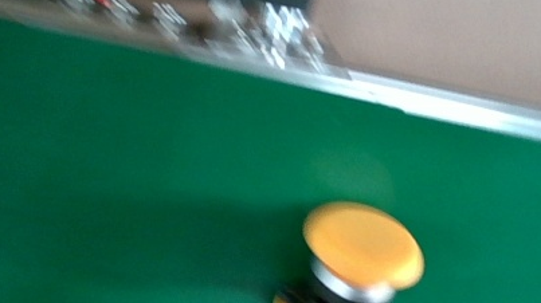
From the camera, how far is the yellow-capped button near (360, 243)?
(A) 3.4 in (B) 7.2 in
B
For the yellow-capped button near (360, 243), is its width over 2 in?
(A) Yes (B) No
B
